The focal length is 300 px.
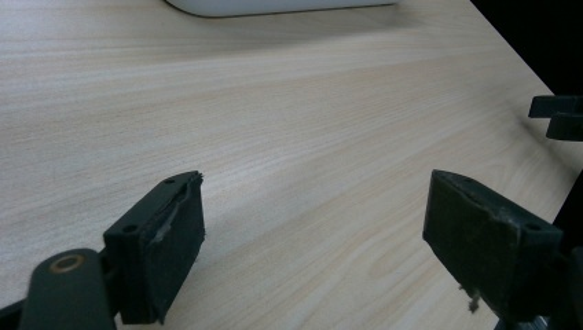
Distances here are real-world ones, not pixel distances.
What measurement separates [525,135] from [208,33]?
1.212ft

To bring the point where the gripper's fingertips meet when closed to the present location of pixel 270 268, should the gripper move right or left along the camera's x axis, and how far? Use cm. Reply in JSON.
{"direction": "left", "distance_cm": 1.9}

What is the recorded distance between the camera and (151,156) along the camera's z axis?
0.427 feet

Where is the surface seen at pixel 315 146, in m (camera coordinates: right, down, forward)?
(0.014, -0.011, 0.179)

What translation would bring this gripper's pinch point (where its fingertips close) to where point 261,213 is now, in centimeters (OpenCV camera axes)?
(-2.4, 1.6, 2.8)

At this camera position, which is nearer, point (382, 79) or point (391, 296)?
point (391, 296)

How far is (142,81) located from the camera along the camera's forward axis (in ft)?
0.478

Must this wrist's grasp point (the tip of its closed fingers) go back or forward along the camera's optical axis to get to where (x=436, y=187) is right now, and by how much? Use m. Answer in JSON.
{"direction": "back", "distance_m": 0.026}

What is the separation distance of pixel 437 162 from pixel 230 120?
16.6 centimetres

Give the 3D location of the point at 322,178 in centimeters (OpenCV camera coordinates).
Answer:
(1.7, 0.7, 17.0)

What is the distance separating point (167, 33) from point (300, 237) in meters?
0.134

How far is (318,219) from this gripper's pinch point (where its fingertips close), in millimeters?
46

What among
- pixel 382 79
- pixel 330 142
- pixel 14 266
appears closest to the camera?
pixel 14 266

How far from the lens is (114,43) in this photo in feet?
0.488

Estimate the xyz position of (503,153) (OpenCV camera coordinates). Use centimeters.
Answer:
(21.3, -1.2, 29.7)

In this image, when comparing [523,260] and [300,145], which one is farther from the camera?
[300,145]

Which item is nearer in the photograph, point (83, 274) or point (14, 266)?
point (83, 274)

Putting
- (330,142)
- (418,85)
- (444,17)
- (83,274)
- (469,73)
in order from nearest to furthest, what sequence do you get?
(83,274) → (330,142) → (418,85) → (469,73) → (444,17)

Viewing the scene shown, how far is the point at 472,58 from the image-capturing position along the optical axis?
0.393m

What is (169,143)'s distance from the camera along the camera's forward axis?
13.7cm

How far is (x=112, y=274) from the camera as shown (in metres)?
0.061

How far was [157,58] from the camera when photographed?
0.156m

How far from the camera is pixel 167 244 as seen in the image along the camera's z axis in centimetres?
7.1

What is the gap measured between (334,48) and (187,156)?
0.529 feet

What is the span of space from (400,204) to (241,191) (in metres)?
0.105

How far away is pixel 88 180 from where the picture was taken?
0.114 m
